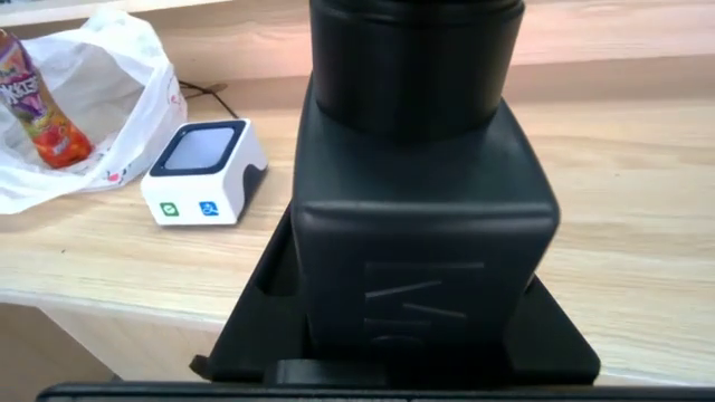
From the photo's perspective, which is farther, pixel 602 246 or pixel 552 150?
pixel 552 150

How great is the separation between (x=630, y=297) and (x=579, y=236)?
6.1 cm

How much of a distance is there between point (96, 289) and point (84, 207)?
0.508 ft

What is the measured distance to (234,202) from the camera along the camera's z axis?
36.7 cm

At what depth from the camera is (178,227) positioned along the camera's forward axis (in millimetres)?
392

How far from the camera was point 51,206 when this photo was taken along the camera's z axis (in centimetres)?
45.9

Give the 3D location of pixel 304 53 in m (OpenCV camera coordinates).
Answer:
(-0.087, -0.263, 0.646)

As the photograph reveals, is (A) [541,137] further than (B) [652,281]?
Yes

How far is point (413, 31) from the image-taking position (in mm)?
49

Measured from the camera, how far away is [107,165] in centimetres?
44.9

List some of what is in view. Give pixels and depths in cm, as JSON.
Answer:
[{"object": "black bottle", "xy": [419, 223], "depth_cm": 5.0}]

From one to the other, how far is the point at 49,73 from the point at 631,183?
0.783 m

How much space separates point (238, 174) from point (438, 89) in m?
0.349

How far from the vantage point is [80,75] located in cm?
58.8

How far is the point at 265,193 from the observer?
16.32 inches

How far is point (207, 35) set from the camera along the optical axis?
0.668 meters

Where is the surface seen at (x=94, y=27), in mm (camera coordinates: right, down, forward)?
(-366, -246, 511)

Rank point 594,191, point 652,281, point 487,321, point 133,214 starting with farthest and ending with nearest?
point 133,214
point 594,191
point 652,281
point 487,321
